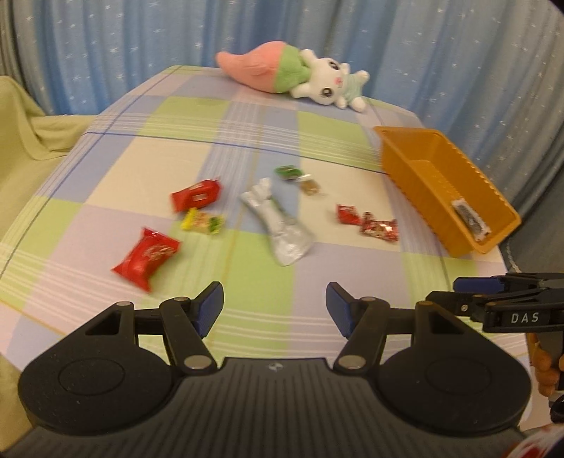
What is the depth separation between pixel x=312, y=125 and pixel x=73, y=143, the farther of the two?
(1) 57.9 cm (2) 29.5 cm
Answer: 2
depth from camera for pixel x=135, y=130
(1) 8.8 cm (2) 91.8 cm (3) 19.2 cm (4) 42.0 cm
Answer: 4
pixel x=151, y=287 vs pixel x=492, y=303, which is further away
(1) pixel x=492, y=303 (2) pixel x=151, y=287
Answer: 2
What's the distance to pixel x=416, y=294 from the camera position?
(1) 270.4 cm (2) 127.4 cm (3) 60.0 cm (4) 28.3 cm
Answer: 4
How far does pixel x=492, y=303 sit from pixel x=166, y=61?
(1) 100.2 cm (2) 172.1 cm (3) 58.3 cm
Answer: 1
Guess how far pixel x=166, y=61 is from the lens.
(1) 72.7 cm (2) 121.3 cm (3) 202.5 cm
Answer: 1
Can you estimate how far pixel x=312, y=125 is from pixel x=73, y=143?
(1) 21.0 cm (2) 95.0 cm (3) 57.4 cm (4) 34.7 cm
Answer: 2
